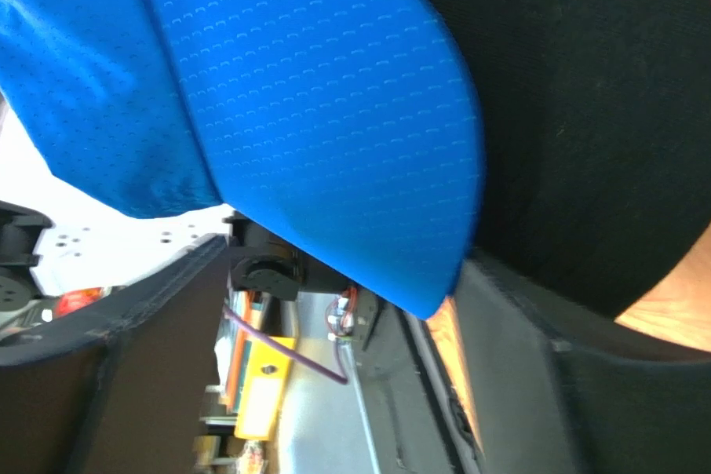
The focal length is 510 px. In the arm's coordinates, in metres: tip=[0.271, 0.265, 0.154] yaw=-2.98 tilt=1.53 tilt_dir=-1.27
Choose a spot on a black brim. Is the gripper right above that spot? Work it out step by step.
Black brim: at (596, 90)
Where the gripper would land: (709, 297)
Error right in the image: about 0.068 m (measured parallel to the ground, though from here the point appears left of the landing spot)
Error up in the image: about 0.013 m
Image right, in the arm's axes = (cos(yaw), sin(yaw)) = (cos(-2.98), sin(-2.98)) = (-0.987, -0.161)
Image up, in the arm's axes = (-sin(yaw), cos(yaw)) = (0.161, -0.987)
Move = error right * image right + error up * image up = 0.068 * (-0.987, -0.161) + 0.013 * (0.161, -0.987) = (-0.065, -0.024) m
Target = tip + move = (0.271, 0.265) + (-0.065, -0.024) = (0.206, 0.241) m
Length of the move = sqrt((-0.065)^2 + (-0.024)^2) = 0.069 m
Lined up (within 0.02 m)? 0.069 >= 0.02, so no
